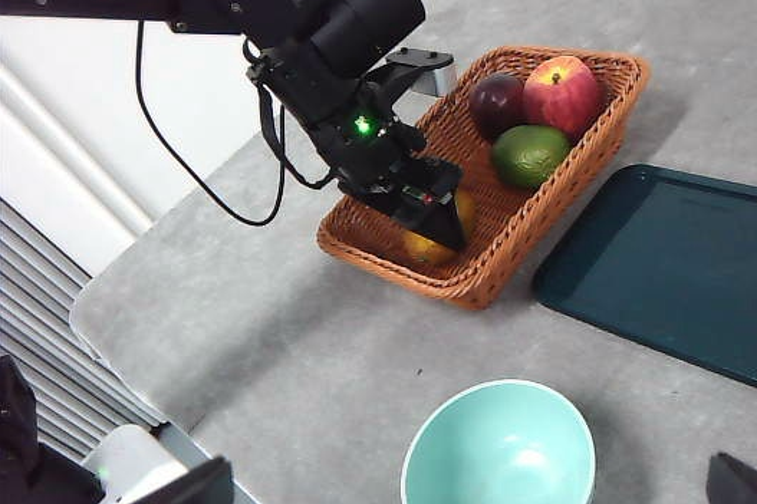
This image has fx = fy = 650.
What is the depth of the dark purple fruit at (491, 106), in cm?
61.5
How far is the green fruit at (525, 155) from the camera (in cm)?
54.3
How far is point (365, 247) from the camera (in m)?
0.599
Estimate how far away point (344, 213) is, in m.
0.585
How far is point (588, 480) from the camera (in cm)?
36.7
